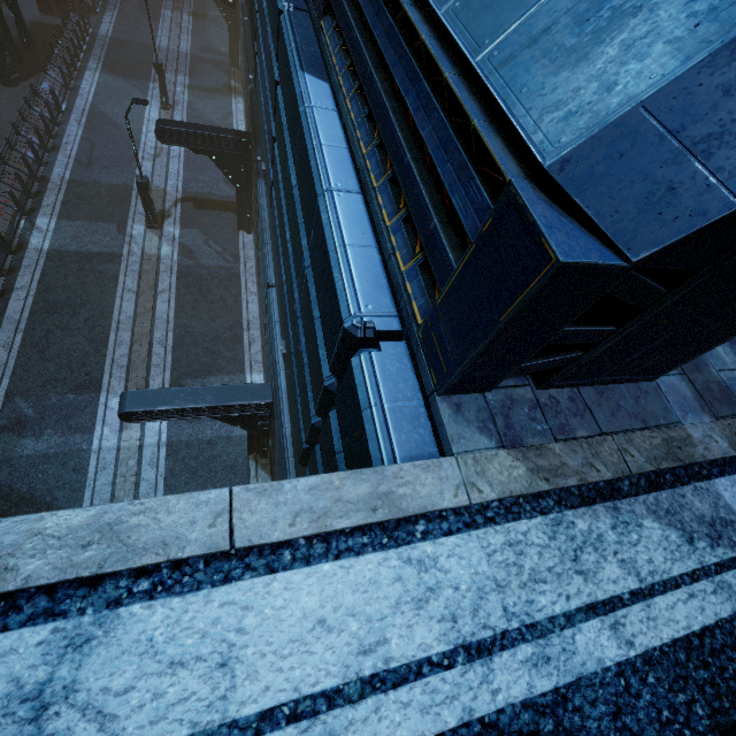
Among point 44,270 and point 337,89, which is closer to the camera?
point 337,89

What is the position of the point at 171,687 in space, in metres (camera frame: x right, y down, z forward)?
(-0.74, 1.20, 1.39)

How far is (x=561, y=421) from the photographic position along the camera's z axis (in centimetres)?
255

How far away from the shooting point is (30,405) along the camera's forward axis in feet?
41.5

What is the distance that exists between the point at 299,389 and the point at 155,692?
155 inches

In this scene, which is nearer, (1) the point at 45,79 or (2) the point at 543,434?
(2) the point at 543,434

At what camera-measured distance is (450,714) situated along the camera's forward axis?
1.56 m

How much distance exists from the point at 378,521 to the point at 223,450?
13.0 m

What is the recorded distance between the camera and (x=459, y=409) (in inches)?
93.4

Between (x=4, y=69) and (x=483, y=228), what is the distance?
31075 mm

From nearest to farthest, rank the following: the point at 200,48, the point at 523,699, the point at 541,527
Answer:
1. the point at 523,699
2. the point at 541,527
3. the point at 200,48

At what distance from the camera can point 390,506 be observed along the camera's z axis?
1.92 m

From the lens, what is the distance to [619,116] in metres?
1.45

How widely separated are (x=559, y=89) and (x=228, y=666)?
9.25 ft

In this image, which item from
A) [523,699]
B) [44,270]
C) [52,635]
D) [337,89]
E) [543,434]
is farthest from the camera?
[44,270]

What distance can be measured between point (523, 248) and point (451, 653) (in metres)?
1.85

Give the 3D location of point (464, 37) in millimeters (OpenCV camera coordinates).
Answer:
(556, -1913, 2129)

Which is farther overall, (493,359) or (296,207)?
(296,207)

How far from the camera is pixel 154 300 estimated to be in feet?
52.4

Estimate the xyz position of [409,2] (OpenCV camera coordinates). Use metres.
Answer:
(0.30, -2.61, 2.63)

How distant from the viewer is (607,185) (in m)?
1.50

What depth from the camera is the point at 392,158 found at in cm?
291

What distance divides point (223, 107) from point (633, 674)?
104 ft
